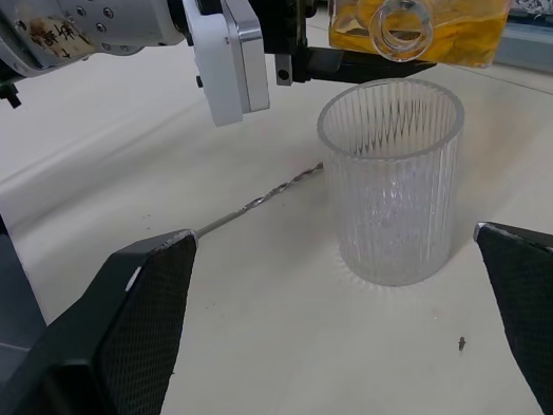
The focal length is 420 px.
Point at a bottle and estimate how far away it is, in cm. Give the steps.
Location: (430, 11)
Edges: (330, 14), (507, 14)
Span in the image = 507 - 330 = 177 px
True span: about 8.3 cm
Depth = focal length * true span / span in the image = 420 * 8.3 / 177 = 19.7 cm
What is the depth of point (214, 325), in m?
0.24
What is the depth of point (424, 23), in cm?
19.1
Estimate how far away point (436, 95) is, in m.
0.21
